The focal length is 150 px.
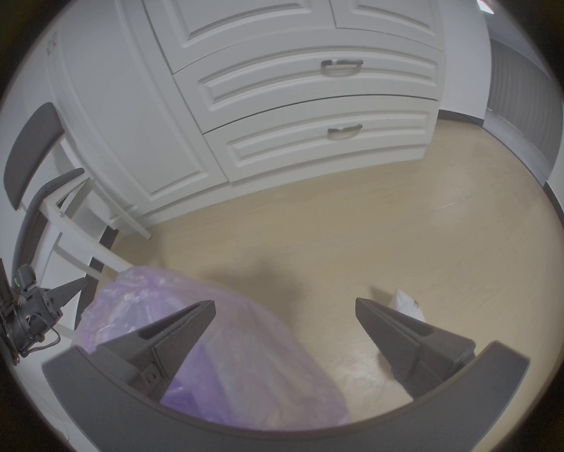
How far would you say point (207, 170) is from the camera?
44.9 cm

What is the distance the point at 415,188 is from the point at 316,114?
0.40 metres

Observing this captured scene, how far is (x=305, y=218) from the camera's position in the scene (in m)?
0.44

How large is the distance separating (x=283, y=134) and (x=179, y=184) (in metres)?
0.40

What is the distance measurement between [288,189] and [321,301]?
1.220ft

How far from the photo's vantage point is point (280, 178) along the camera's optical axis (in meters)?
0.52

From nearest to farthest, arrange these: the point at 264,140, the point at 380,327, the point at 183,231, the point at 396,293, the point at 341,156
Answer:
the point at 380,327, the point at 396,293, the point at 264,140, the point at 341,156, the point at 183,231

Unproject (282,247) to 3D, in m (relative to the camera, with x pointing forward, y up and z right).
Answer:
(0.399, -0.053, 0.002)

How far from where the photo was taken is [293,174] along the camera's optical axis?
20.29 inches

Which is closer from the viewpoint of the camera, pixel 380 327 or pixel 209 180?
pixel 380 327

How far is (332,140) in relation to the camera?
411 millimetres

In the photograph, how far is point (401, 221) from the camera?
352 mm

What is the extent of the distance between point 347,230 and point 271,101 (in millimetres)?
384

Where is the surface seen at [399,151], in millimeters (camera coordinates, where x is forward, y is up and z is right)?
(446, 283, 443)

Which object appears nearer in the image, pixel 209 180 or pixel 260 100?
pixel 260 100

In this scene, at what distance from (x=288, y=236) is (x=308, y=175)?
0.816 feet

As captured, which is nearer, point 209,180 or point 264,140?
point 264,140

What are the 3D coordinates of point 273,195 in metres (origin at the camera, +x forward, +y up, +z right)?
(0.529, 0.108, -0.031)

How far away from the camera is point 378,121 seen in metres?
0.36

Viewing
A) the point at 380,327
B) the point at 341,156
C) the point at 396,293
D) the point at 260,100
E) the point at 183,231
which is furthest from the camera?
the point at 183,231

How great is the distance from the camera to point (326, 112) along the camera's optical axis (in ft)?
1.13

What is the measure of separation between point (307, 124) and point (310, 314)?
1.550ft

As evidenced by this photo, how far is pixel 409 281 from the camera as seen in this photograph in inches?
10.41
